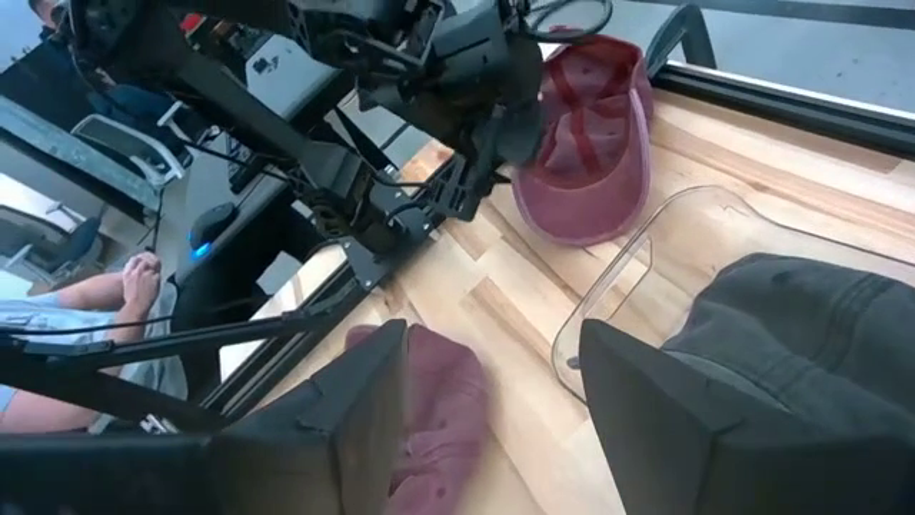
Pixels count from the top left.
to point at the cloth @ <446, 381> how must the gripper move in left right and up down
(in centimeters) 1.7 to the left, then 20.9 down
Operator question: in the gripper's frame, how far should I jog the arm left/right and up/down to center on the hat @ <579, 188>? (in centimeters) 12.8 to the right, then 4.9 down
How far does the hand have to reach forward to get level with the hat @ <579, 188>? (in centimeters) 41.1
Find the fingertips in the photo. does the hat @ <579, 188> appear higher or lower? higher
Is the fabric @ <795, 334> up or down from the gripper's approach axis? down
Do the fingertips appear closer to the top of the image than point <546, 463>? yes
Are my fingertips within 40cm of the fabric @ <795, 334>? yes
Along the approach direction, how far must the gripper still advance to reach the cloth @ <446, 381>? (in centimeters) 28.1
